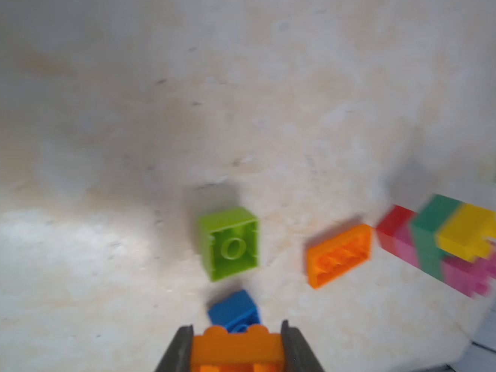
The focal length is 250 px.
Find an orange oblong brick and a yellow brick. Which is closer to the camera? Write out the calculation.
Orange oblong brick: pixel (343, 252), depth ≈ 20.4 cm
Yellow brick: pixel (473, 224), depth ≈ 16.2 cm
Compare the depths: 16.2 < 20.4
Answer: yellow brick
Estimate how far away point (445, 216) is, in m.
0.177
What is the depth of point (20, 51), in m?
0.095
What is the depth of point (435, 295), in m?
0.344
